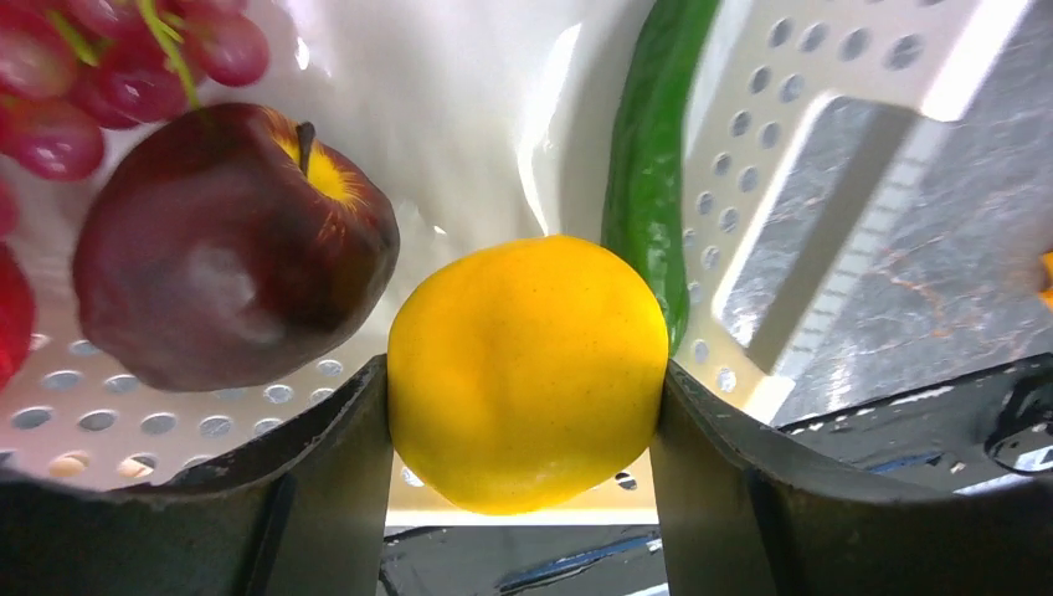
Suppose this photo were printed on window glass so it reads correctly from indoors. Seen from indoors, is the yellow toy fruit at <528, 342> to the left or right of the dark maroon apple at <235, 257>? right
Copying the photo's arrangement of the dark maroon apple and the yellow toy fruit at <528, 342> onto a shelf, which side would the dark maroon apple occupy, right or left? left
